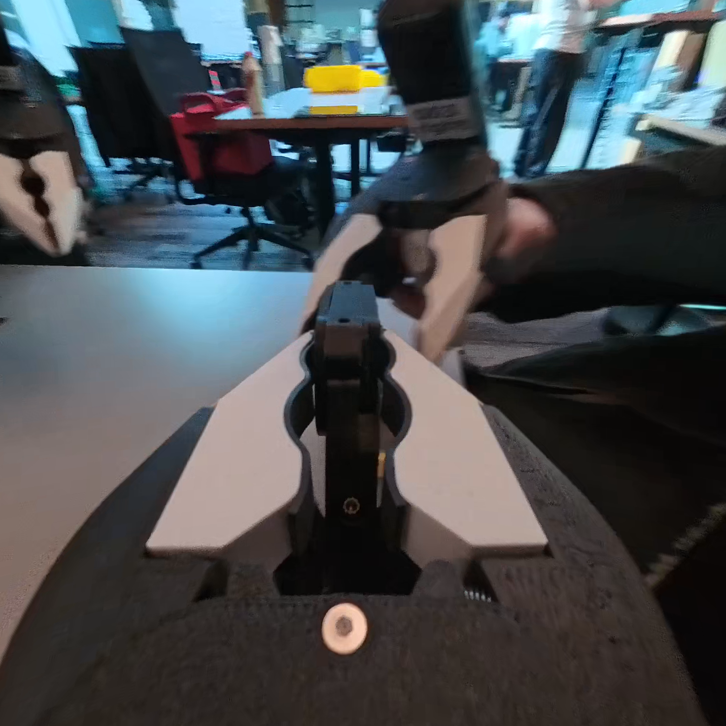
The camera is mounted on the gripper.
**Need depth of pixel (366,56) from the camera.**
Maybe 443.1 centimetres.

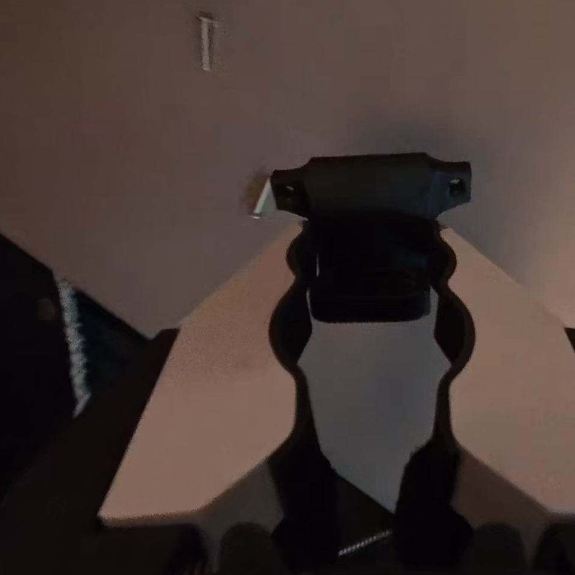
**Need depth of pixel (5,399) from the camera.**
Maybe 33.5 centimetres.

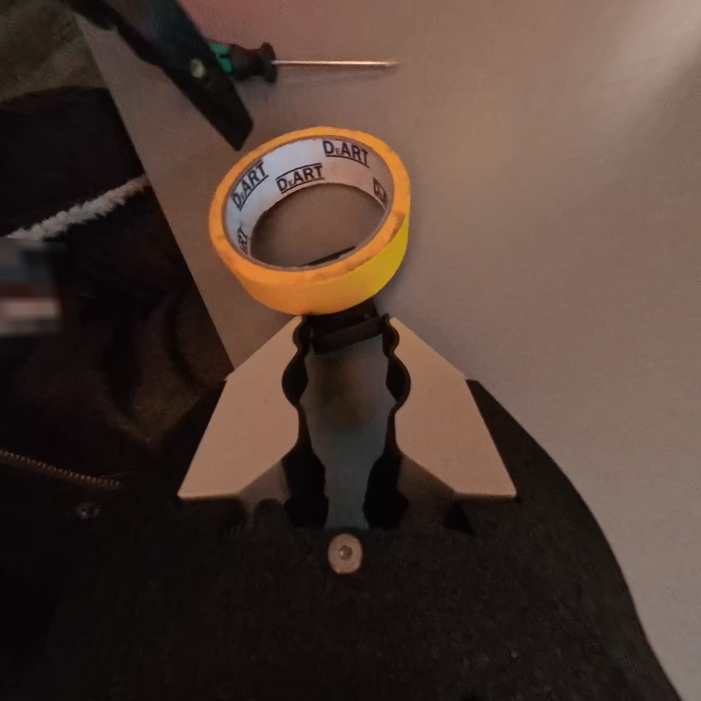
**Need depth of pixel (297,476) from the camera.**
Maybe 7.3 centimetres.

